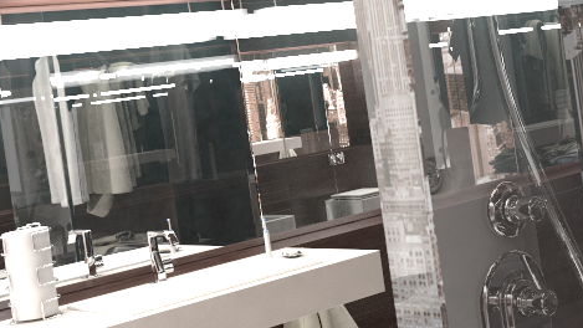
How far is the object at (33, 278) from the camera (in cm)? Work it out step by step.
Edges: (27, 224), (39, 319)
True size ≈ 26.9 cm
Apparent size = √((39 − 27)² + (319 − 224)²) = 96 px
Focal length ≈ 1100 px
Depth = focal length × true size / apparent size = 1100 × 26.9 / 96 = 308.2 cm
